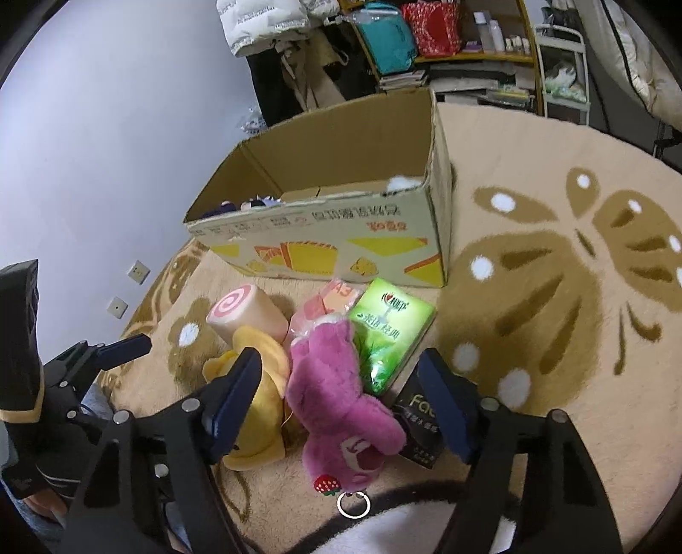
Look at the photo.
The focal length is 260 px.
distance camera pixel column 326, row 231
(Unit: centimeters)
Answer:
The distance between the lens and pixel column 326, row 231 is 18.0 cm.
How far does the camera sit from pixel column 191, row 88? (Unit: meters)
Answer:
Seen from the camera, pixel column 191, row 88 lies at a depth of 0.831 m.
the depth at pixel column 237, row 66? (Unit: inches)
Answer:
From the lens, pixel column 237, row 66 is about 36.1 in away.
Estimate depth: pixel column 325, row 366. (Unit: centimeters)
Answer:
The range from the camera to pixel column 325, row 366 is 14.3 cm.
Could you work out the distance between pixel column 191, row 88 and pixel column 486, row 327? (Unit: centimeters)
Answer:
The distance from pixel column 191, row 88 to pixel column 486, row 327 is 140.3 cm.
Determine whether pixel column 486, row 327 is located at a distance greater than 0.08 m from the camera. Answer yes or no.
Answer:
Yes.
